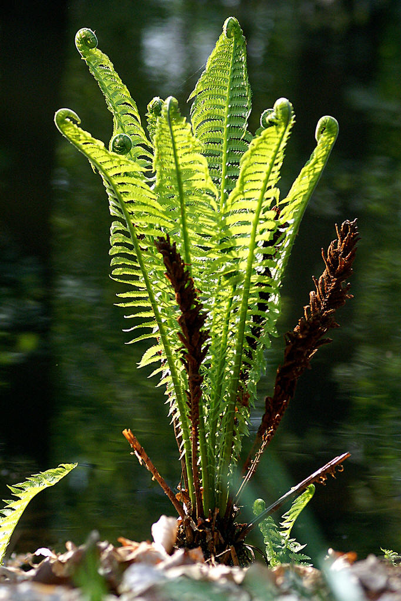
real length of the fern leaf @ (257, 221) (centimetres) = 49.0
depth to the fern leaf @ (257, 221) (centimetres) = 107.5
